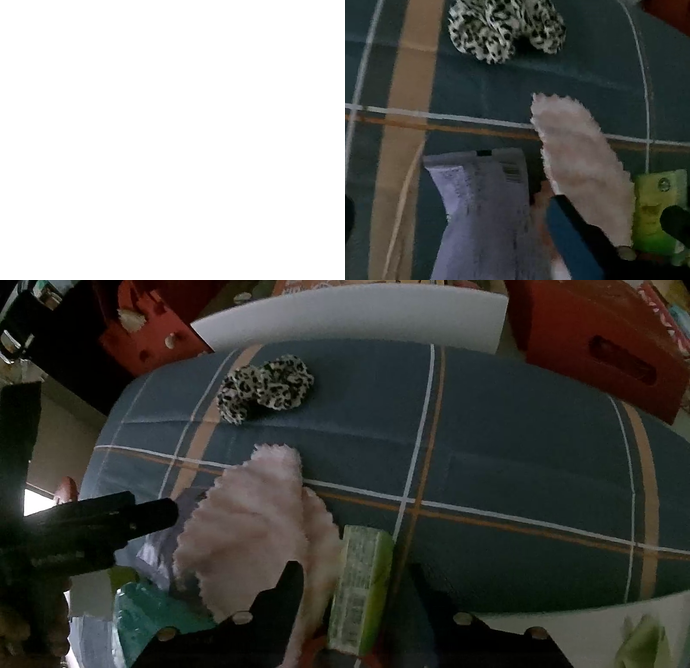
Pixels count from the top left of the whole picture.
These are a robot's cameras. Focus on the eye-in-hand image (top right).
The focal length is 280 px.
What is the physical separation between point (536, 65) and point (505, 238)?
0.123 m

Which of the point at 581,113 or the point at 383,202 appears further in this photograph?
the point at 581,113

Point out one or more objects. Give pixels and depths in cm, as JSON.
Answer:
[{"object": "lilac packet", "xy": [483, 241], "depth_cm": 12.4}, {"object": "leopard-print scrunchie", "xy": [506, 21], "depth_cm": 15.3}]

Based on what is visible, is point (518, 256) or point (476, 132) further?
point (476, 132)

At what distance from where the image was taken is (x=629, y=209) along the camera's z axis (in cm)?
19.4

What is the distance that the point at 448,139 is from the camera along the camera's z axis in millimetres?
163

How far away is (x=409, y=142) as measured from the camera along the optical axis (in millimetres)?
153

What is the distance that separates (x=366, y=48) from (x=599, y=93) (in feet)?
0.584

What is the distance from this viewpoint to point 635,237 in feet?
0.674

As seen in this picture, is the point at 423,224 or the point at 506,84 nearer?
the point at 423,224

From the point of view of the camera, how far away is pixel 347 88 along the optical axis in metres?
0.141

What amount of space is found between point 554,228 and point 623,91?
0.162 metres

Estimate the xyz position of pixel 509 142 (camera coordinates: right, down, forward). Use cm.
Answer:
(-0.5, 0.2, 17.9)

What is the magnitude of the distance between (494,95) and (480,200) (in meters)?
0.073

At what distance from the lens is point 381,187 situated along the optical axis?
143 mm

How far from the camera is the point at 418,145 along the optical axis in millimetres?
155

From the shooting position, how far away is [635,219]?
20.9 centimetres

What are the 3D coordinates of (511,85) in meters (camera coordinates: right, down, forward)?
(-0.004, -0.037, 0.186)
